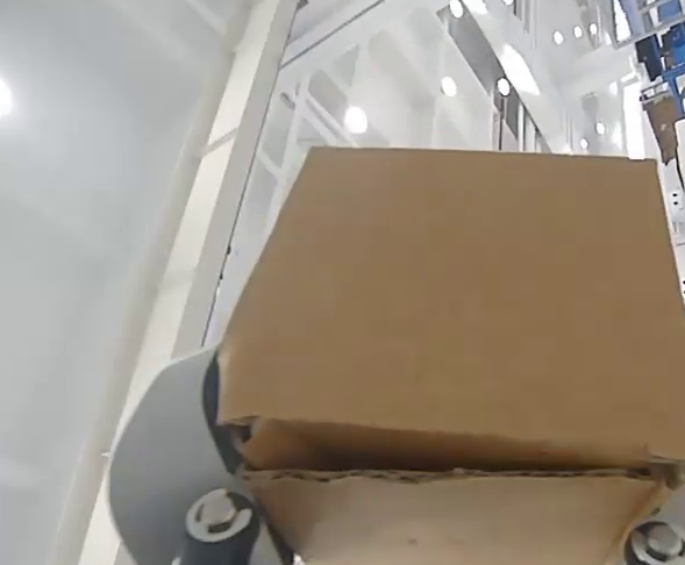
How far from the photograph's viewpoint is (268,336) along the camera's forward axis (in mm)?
96

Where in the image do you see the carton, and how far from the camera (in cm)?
(464, 336), 9.0 cm

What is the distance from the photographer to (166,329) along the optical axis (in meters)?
5.228

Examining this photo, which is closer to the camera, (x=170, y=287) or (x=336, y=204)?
(x=336, y=204)

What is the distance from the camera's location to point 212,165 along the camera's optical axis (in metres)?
6.023

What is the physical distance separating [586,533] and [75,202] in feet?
19.028

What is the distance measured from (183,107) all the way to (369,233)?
6.603m

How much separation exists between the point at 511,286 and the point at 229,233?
564.7cm

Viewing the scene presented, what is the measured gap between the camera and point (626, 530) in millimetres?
85

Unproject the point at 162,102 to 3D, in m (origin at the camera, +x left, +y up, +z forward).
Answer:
(1.714, 1.700, 6.139)

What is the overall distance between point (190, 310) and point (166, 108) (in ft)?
7.145

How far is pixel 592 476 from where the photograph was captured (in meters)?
0.074

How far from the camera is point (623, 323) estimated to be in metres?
0.088

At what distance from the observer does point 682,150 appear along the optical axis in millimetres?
4370

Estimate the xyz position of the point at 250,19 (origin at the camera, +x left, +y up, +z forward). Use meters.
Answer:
(0.982, 2.878, 7.027)

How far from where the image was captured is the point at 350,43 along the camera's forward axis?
283.28 inches

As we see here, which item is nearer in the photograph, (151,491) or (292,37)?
(151,491)

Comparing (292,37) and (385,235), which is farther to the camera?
(292,37)
